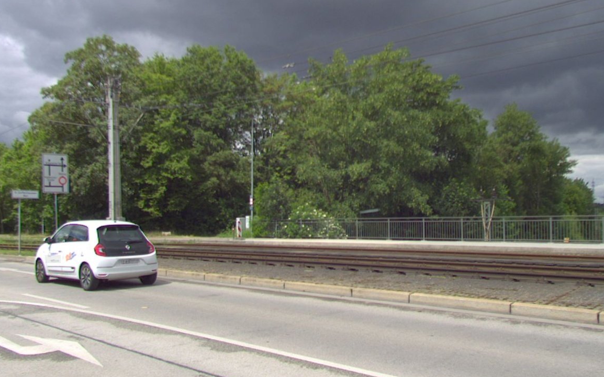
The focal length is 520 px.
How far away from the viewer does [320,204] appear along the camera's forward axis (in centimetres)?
3640

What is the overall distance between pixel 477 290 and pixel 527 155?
181 ft

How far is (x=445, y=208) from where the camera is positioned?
3954 cm

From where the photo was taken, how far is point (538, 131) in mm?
61292

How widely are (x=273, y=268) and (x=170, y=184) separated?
3690cm

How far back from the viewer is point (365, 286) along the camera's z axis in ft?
34.3

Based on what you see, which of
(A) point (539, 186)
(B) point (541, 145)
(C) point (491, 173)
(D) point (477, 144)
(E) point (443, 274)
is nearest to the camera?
(E) point (443, 274)

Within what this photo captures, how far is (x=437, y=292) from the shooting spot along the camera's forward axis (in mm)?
9252

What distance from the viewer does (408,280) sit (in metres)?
11.1

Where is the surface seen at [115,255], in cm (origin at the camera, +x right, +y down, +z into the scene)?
(-376, 133, 1061)

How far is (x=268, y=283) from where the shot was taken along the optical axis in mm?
11529

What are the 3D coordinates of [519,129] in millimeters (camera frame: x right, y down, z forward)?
(25458, -6699, 60806)

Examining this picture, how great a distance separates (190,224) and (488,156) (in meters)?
30.1

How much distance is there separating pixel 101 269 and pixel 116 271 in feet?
1.90

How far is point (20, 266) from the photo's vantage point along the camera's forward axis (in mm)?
19413

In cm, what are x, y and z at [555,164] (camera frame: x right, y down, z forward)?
(3413, -307, 6973)

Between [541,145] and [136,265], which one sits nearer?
[136,265]

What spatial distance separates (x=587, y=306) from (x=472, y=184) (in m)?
41.4

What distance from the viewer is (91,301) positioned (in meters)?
10.0

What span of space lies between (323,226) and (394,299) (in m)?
22.6

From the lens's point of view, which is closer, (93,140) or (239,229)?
(239,229)

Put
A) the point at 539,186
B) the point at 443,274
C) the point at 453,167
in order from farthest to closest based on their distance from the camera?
1. the point at 539,186
2. the point at 453,167
3. the point at 443,274

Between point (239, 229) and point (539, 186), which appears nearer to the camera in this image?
point (239, 229)
